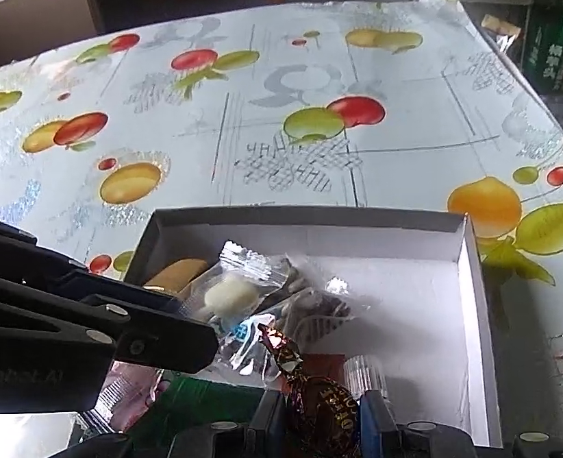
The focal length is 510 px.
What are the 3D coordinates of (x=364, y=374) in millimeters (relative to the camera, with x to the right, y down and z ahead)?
(41, 72, 243)

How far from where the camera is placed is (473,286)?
10.11 inches

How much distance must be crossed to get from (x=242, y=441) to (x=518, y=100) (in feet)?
1.295

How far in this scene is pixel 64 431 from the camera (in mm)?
257

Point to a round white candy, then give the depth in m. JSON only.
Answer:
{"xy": [232, 295], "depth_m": 0.196}

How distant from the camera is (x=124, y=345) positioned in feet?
0.493

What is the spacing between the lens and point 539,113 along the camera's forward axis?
1.198 feet

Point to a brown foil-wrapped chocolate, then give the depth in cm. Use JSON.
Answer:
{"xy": [328, 415], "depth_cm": 13.4}

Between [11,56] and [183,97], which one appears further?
[11,56]

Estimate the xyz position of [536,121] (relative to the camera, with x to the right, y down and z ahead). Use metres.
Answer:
(0.200, -0.091, 0.365)

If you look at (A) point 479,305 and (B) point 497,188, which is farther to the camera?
(B) point 497,188

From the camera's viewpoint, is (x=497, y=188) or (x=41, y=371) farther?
(x=497, y=188)

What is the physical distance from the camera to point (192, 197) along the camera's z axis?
1.271 feet

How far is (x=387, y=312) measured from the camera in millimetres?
284

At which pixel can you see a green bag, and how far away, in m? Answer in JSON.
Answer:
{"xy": [561, 44], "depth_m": 1.274}

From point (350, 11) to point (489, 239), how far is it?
0.435 meters

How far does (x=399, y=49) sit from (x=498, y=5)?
1004 millimetres

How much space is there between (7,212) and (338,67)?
354mm

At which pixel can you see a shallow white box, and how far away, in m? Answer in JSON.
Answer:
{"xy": [475, 291], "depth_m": 0.253}

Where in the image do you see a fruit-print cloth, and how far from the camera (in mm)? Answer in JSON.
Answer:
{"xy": [301, 86], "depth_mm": 493}

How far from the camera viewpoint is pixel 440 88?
18.02 inches

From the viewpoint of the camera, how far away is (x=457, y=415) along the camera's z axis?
0.763 ft
